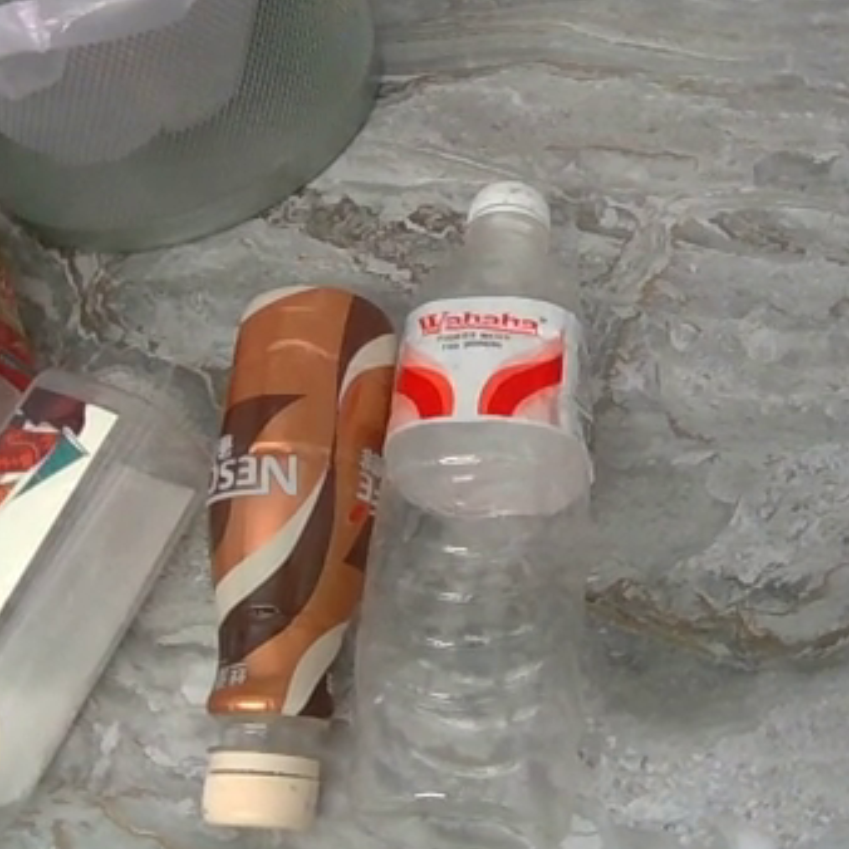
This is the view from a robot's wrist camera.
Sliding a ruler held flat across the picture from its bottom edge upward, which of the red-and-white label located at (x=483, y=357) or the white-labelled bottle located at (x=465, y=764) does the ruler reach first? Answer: the white-labelled bottle
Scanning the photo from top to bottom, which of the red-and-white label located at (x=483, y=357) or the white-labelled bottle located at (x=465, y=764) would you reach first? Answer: the red-and-white label
